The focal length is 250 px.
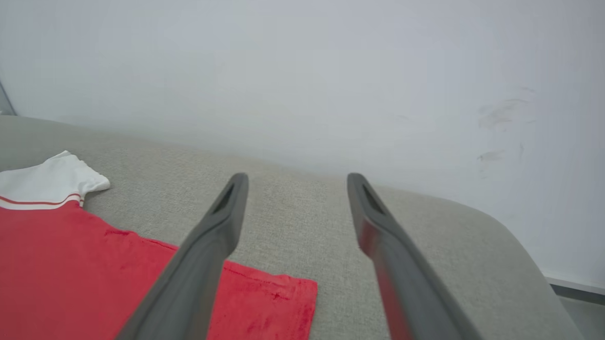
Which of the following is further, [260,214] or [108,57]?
[108,57]

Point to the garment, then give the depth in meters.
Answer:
[70, 272], 0.220 meters

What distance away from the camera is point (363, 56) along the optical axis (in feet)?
1.570

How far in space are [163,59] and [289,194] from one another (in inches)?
18.52

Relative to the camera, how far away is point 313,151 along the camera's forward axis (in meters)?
0.603

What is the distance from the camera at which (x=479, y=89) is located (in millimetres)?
468

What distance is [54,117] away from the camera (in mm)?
739

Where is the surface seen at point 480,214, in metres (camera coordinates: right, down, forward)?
(0.287, 0.071, 0.408)

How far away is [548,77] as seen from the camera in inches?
17.06

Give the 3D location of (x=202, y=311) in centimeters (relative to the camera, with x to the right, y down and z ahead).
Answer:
(-2.7, 3.8, 6.6)

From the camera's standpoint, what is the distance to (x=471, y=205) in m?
0.589

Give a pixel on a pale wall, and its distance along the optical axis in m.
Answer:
(300,61), 0.505 m

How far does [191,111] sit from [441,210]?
1.911 ft

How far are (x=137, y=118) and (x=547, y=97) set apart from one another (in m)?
0.929

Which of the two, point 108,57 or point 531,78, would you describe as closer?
point 531,78

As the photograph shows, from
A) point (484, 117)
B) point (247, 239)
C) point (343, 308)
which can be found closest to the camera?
point (343, 308)

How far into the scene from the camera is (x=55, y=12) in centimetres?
56.3

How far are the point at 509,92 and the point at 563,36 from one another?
11.3 cm

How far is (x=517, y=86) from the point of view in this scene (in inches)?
17.76
